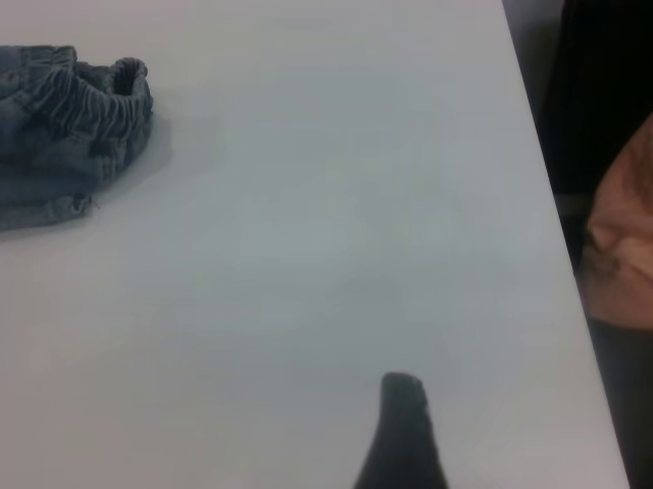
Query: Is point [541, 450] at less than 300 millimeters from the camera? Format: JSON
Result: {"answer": false}
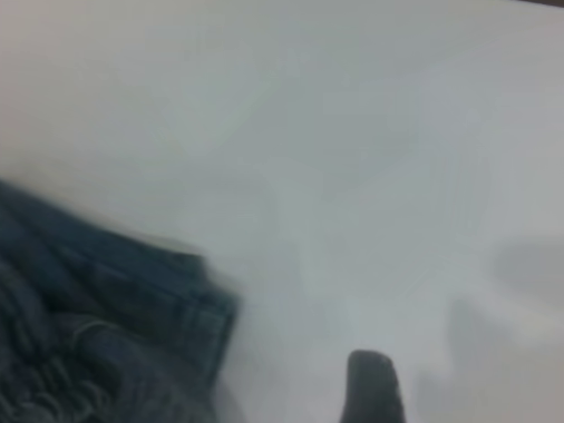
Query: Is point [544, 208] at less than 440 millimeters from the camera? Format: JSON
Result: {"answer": true}
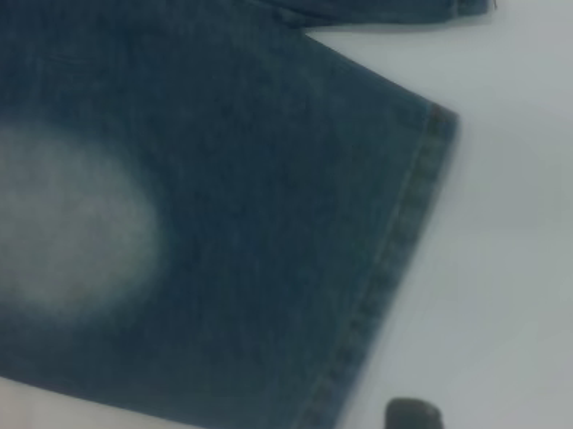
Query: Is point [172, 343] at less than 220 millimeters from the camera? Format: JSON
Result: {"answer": false}
